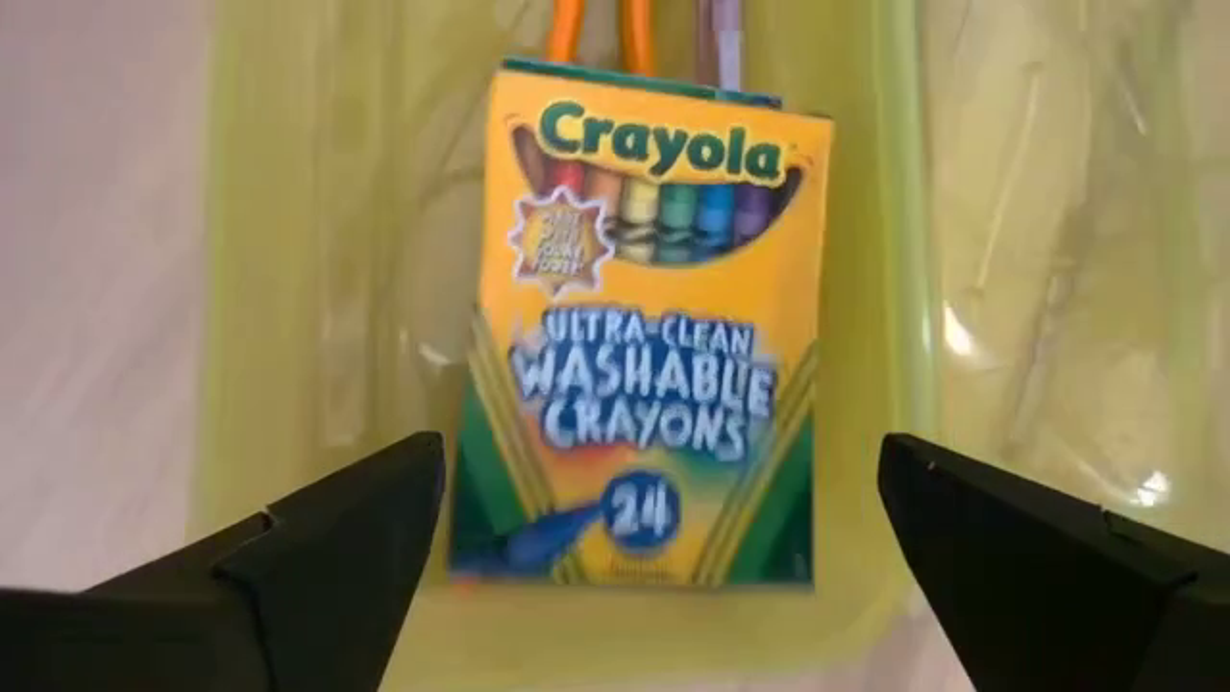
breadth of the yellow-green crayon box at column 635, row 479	2.8 inches
